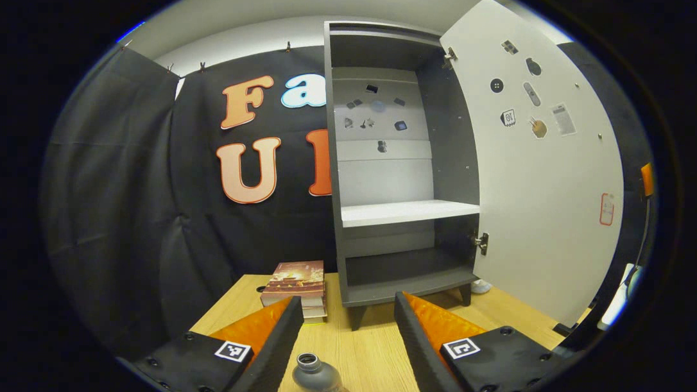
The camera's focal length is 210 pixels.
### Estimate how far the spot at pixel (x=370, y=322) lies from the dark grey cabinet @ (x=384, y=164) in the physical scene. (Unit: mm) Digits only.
579

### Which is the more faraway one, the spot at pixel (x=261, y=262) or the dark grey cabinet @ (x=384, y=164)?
spot at pixel (x=261, y=262)

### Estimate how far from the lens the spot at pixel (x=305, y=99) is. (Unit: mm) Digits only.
880

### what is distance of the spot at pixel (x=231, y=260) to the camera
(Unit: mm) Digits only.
895

